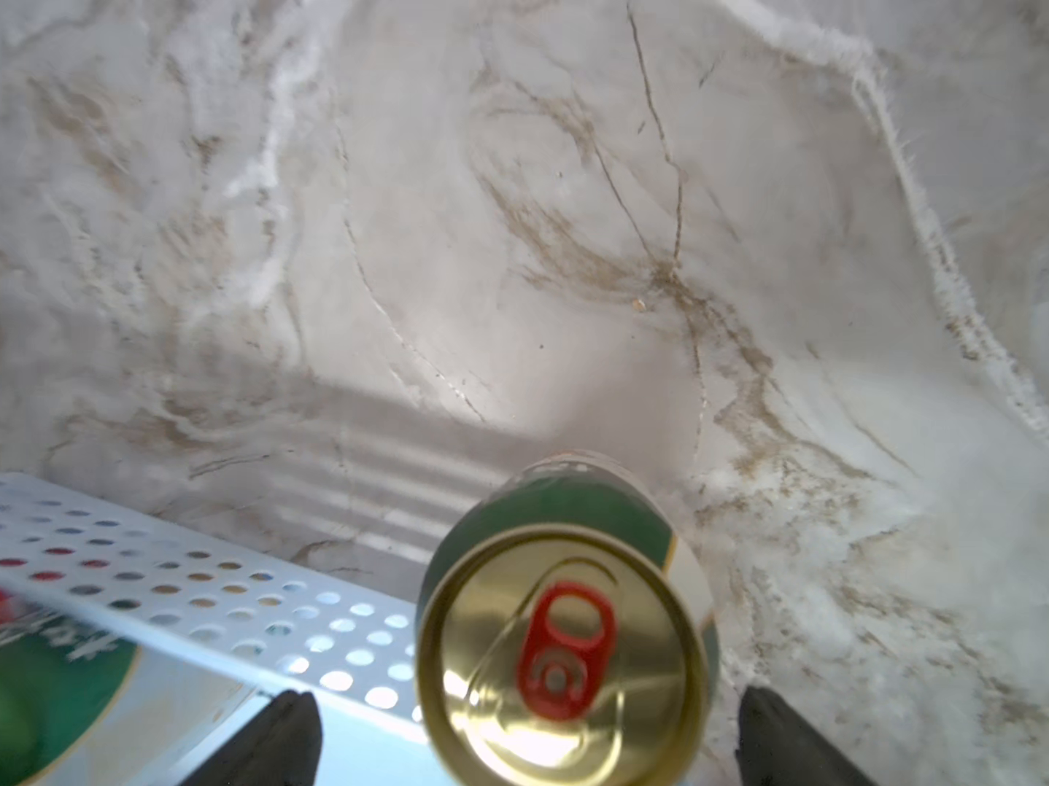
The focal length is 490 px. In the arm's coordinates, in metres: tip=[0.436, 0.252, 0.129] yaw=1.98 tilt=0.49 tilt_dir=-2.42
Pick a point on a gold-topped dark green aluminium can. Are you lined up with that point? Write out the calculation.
Gold-topped dark green aluminium can: at (565, 606)
Spot straight below the gripper: (531, 715)
Offset right in the picture ~ 0.006 m
Offset up in the picture ~ 0.021 m
Picture right, in the arm's axes = (cos(yaw), sin(yaw)) = (cos(1.98), sin(1.98)) = (-0.398, 0.917)
Picture up, in the arm's axes = (-sin(yaw), cos(yaw)) = (-0.917, -0.398)
Move = offset right * picture right + offset up * picture up = 0.006 * (-0.398, 0.917) + 0.021 * (-0.917, -0.398) = (-0.022, -0.003) m
Target = tip + move = (0.436, 0.252) + (-0.022, -0.003) = (0.414, 0.249) m
Distance to move = sqrt((-0.022)**2 + (-0.003)**2) = 0.022 m
Lined up (within 0.02 m)? 0.022 >= 0.02, so no
